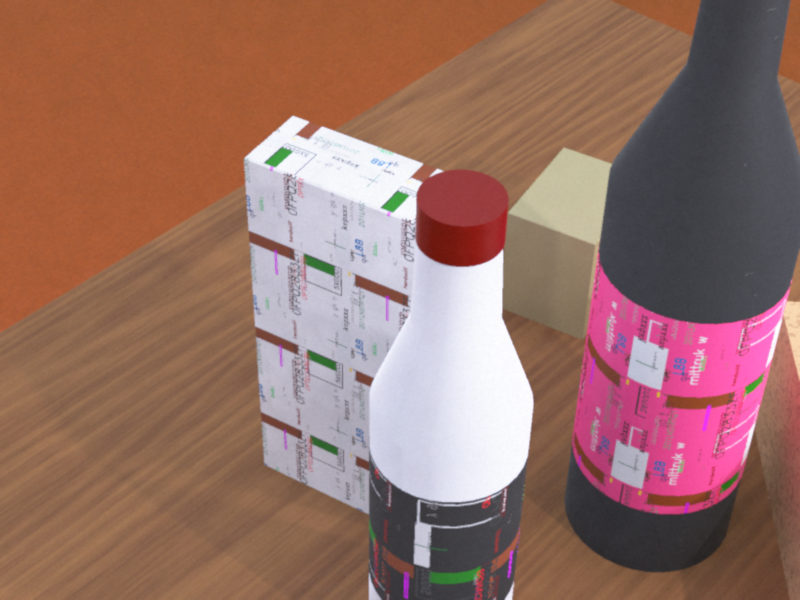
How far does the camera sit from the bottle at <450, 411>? 51.1 centimeters
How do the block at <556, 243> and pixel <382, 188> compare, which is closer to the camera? pixel <382, 188>
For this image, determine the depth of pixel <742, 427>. 60.7 centimeters
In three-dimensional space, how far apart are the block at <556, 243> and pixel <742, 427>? 16.5 centimeters
